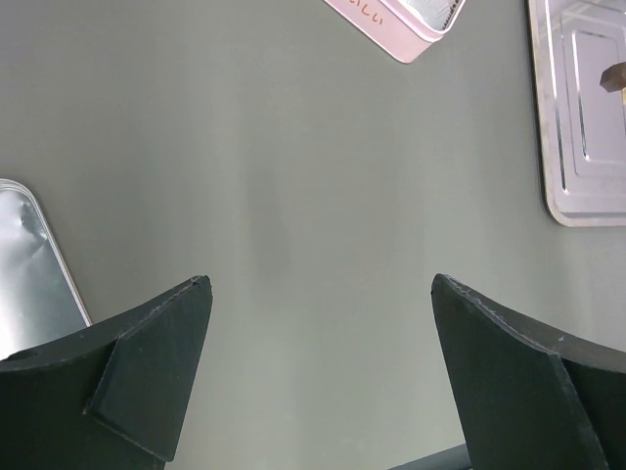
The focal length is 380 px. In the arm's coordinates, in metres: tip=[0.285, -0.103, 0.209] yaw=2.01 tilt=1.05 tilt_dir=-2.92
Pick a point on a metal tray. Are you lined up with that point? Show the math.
Metal tray: at (42, 308)
Where the gripper would land, going straight down: (244, 287)
Error right in the picture ≈ -0.146 m
Error up in the picture ≈ -0.017 m
Picture right, in the arm's axes = (cos(yaw), sin(yaw)) = (cos(2.01), sin(2.01)) = (-0.425, 0.905)
Picture up, in the arm's axes = (-sin(yaw), cos(yaw)) = (-0.905, -0.425)
Move = error right * picture right + error up * picture up = -0.146 * (-0.425, 0.905) + (-0.017) * (-0.905, -0.425) = (0.077, -0.125) m
New position = tip + move = (0.285, -0.103) + (0.077, -0.125) = (0.362, -0.228) m
Distance to move = sqrt(0.077^2 + (-0.125)^2) = 0.147 m
Lined up (within 0.02 m)? 0.147 >= 0.02, so no
